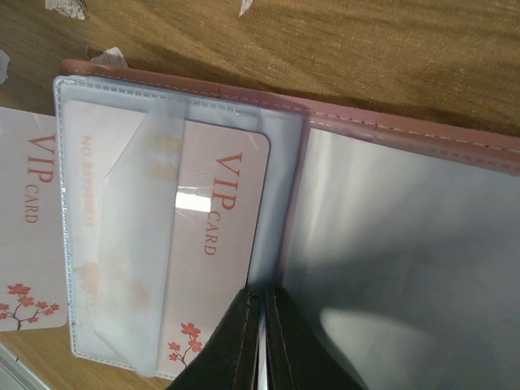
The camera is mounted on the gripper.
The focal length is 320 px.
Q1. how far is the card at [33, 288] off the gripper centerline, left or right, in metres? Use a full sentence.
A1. The TCP must translate sideways to align with the card at [33, 288], by 0.081 m to the left.

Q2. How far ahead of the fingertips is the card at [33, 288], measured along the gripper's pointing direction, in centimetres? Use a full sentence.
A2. The fingertips would come level with the card at [33, 288] after a forward move of 1.4 cm.

